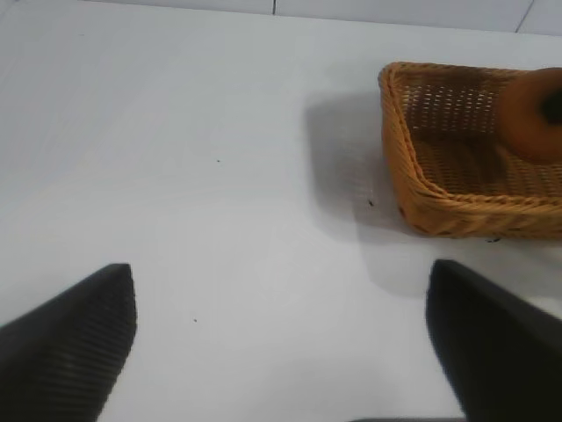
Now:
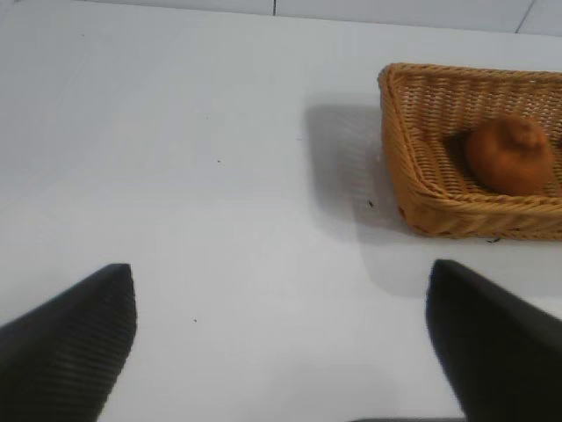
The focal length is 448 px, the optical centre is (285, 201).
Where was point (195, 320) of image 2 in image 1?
[194, 320]
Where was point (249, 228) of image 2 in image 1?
[249, 227]
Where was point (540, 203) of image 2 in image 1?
[540, 203]
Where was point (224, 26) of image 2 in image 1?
[224, 25]
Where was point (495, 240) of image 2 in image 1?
[495, 240]
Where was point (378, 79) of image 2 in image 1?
[379, 78]
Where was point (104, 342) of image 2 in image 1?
on the gripper
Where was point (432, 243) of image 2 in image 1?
[432, 243]
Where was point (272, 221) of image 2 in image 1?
[272, 221]
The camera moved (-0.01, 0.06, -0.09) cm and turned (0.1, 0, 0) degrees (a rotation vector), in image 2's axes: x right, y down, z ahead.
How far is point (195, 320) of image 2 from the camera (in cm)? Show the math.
Same point in image 1: (194, 320)
Lens distortion: small
Without the rotation = (194, 320) rotated by (-0.1, 0, 0) degrees = (194, 321)
Disparity in x = 194 - 195 = -1 px, too small to triangulate
Estimated depth ≈ 39.4 cm
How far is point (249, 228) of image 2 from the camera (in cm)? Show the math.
Same point in image 1: (249, 227)
Lens distortion: small
Without the rotation = (249, 227) rotated by (-0.1, 0, 0) degrees = (249, 228)
Disparity in x = 249 - 249 = 0 px, too small to triangulate
Estimated depth ≈ 45.4 cm
